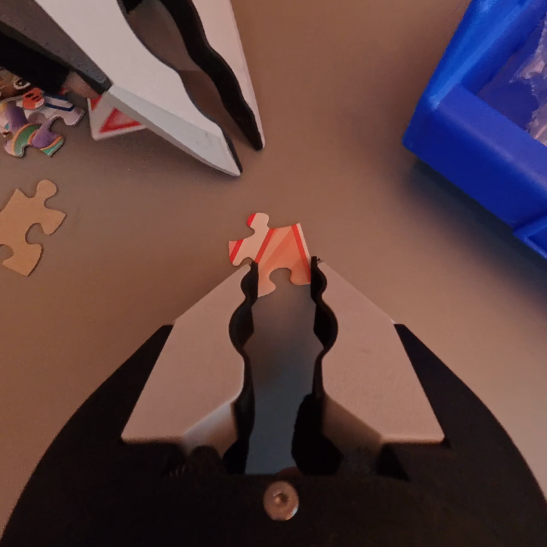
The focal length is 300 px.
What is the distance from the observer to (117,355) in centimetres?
15.4

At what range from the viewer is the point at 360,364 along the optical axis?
3.05 inches

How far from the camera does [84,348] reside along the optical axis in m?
0.16

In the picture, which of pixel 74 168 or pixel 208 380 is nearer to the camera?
pixel 208 380

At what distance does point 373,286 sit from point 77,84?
0.17 metres

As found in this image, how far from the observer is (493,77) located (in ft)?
0.53

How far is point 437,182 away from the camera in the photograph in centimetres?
15.9

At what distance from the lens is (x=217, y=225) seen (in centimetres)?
16.4

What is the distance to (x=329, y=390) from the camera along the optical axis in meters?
0.07

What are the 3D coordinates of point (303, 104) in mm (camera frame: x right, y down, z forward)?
(17, -93, 174)

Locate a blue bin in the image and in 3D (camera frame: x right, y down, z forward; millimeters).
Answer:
(499, 153), at (81, -42, 107)

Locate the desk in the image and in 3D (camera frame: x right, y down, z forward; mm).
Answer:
(352, 91), at (45, -100, 173)

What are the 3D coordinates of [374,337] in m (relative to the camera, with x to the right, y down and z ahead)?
(0.030, 0.020, 0.087)

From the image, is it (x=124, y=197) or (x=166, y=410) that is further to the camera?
(x=124, y=197)

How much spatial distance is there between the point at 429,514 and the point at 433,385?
32 mm

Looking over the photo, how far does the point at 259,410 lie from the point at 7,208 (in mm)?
175

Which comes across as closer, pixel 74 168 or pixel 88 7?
pixel 88 7

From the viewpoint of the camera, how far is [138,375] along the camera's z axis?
7.6 cm

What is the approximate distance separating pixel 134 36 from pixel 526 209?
0.16 metres
